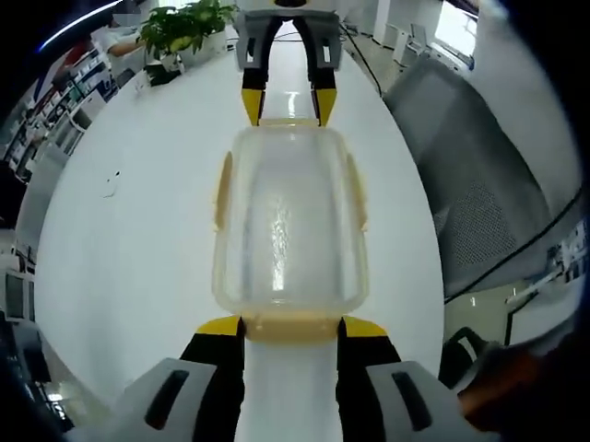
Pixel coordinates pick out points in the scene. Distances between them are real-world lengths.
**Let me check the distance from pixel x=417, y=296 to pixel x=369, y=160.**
208 millimeters

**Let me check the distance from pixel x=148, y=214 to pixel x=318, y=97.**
286 millimeters

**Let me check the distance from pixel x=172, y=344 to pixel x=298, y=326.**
194 millimeters

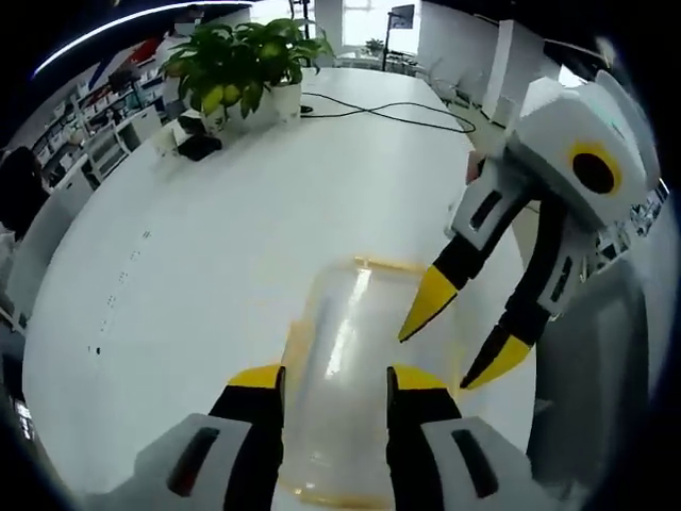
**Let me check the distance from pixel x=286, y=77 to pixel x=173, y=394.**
615 millimeters

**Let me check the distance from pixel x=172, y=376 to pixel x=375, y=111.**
724 millimeters

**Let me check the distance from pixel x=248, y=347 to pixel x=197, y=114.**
604 millimeters

